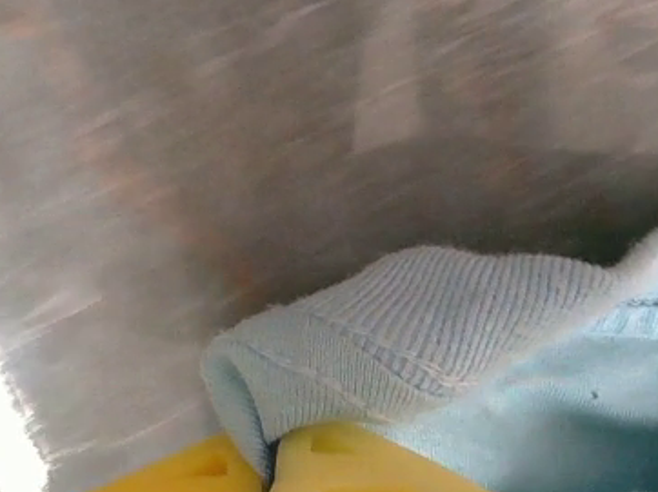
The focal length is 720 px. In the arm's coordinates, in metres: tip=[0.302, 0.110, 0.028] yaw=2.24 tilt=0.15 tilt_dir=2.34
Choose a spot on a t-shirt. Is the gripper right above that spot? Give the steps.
T-shirt: at (449, 331)
Where the gripper would land: (252, 369)
Offset right in the image ~ 0.022 m
Offset up in the image ~ 0.018 m
Image right, in the arm's axes = (cos(yaw), sin(yaw)) = (cos(2.24), sin(2.24)) = (-0.620, 0.784)
Image up, in the arm's axes = (-sin(yaw), cos(yaw)) = (-0.784, -0.620)
Move = offset right * image right + offset up * image up = 0.022 * (-0.620, 0.784) + 0.018 * (-0.784, -0.620) = (-0.028, 0.006) m
Target = tip + move = (0.302, 0.110) + (-0.028, 0.006) = (0.274, 0.116) m
Distance to move = sqrt((-0.028)**2 + 0.006**2) = 0.029 m
Lined up (within 0.02 m)? 0.029 >= 0.02, so no
